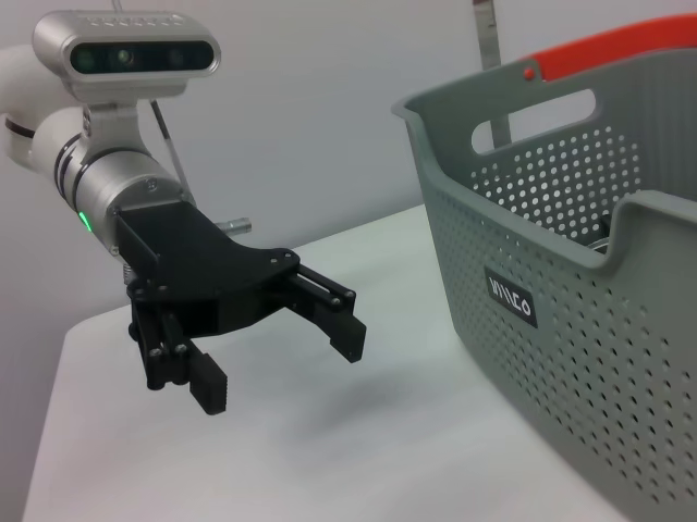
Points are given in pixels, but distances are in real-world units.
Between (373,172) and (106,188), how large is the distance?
0.479 metres

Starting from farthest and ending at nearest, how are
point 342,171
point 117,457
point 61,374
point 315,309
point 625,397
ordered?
point 342,171, point 61,374, point 117,457, point 315,309, point 625,397

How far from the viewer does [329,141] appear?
31.32 inches

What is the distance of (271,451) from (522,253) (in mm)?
242

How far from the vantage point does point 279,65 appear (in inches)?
29.35

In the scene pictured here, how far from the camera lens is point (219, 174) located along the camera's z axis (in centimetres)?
77.3

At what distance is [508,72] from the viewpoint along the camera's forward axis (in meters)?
0.505

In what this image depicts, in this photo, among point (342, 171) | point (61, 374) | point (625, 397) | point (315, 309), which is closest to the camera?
point (625, 397)

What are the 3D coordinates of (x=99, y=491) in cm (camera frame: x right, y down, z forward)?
(-18.5, 16.4, 48.3)

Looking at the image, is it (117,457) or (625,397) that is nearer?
(625,397)

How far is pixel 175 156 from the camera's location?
0.752 m

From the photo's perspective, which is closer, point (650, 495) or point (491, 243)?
point (650, 495)

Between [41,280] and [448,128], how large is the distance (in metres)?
0.507

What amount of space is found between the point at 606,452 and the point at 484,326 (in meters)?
0.128

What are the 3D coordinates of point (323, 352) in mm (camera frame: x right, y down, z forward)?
(-27, 77, 572)

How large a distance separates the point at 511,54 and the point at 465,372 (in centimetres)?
46.9

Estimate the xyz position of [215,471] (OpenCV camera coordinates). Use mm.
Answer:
(-99, 146, 469)

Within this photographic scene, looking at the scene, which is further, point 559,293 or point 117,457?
point 117,457

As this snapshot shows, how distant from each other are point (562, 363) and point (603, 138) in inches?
10.81

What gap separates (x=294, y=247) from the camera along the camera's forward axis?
83.6 cm

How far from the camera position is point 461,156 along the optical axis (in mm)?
516

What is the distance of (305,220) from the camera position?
32.51 inches

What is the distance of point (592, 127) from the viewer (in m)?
0.541
